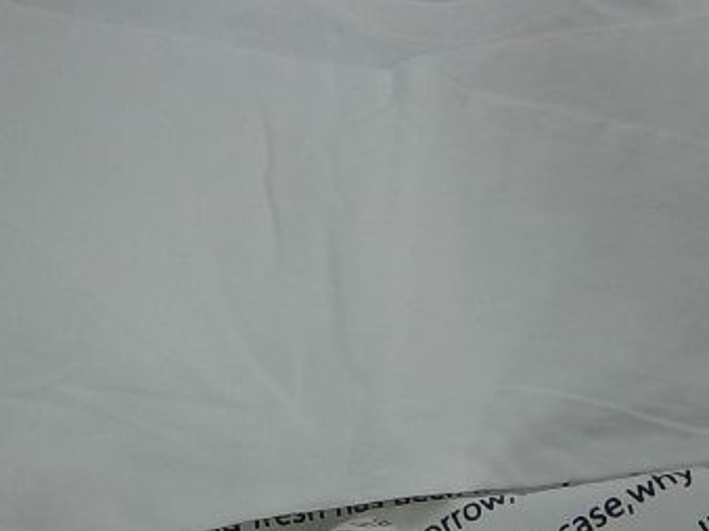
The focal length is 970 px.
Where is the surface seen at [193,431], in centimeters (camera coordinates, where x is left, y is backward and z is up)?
(5.8, -34.7, -6.0)

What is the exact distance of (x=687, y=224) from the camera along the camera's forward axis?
45.3cm

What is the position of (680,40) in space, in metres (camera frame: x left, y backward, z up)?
(-0.157, -0.493, 0.108)

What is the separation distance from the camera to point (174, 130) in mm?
390

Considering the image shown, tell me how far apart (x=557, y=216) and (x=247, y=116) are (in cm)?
14.0

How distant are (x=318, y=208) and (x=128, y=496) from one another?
13.9 centimetres

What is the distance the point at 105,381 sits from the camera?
0.342 metres

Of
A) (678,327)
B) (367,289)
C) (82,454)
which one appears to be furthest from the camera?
(678,327)

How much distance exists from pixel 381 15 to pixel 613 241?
0.143 meters

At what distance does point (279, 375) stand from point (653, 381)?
0.163 meters

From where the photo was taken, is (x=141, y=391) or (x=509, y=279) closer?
(x=141, y=391)

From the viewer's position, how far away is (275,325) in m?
0.371

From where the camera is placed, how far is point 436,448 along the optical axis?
374mm

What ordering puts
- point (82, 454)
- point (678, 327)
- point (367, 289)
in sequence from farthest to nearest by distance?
point (678, 327), point (367, 289), point (82, 454)

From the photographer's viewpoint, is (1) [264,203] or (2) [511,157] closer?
(1) [264,203]

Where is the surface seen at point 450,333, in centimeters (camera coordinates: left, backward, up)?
(-3.9, -39.4, -2.8)

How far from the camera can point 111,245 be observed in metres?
0.363

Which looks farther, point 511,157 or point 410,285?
point 511,157

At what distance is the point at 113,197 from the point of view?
37.1cm

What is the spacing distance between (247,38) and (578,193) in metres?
0.158

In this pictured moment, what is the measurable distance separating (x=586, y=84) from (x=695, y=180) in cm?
6.7

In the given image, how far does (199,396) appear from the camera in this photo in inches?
13.85

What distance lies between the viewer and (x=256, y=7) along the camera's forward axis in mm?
425
